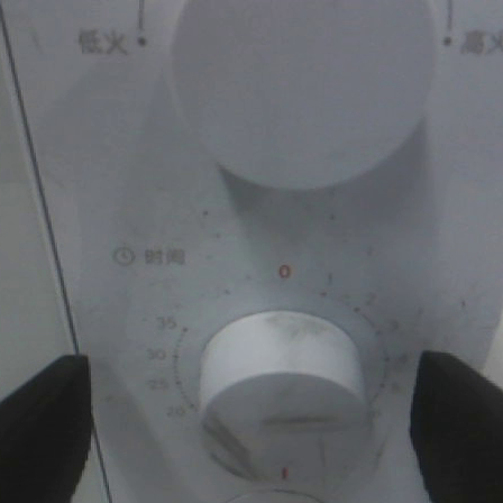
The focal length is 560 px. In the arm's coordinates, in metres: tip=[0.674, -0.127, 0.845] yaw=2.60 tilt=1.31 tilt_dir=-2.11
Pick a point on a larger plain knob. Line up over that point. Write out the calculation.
Larger plain knob: at (304, 83)
Going straight down, the gripper lands at: (253, 393)
Gap right in the picture ~ 0.003 m
Gap up in the picture ~ -0.004 m
Picture right, in the arm's axes = (cos(yaw), sin(yaw)) = (cos(2.60), sin(2.60)) = (-0.857, 0.516)
Picture up, in the arm's axes = (-sin(yaw), cos(yaw)) = (-0.516, -0.857)
Move = gap right * picture right + gap up * picture up = 0.003 * (-0.857, 0.516) + (-0.004) * (-0.516, -0.857) = (-0.001, 0.005) m
New position = tip + move = (0.674, -0.127) + (-0.001, 0.005) = (0.673, -0.122) m
Length of the move = sqrt((-0.001)**2 + 0.005**2) = 0.005 m
Lined up already (within 0.02 m)? 0.005 < 0.02, so yes
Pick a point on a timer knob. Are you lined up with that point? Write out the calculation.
Timer knob: at (281, 386)
Going straight down, the gripper lands at: (253, 393)
Gap right in the picture ~ 0.004 m
Gap up in the picture ~ -0.005 m
Picture right, in the arm's axes = (cos(yaw), sin(yaw)) = (cos(2.60), sin(2.60)) = (-0.857, 0.516)
Picture up, in the arm's axes = (-sin(yaw), cos(yaw)) = (-0.516, -0.857)
Move = gap right * picture right + gap up * picture up = 0.004 * (-0.857, 0.516) + (-0.005) * (-0.516, -0.857) = (-0.001, 0.006) m
New position = tip + move = (0.674, -0.127) + (-0.001, 0.006) = (0.673, -0.121) m
Length of the move = sqrt((-0.001)**2 + 0.006**2) = 0.006 m
Lined up (within 0.02 m)? 0.006 < 0.02, so yes
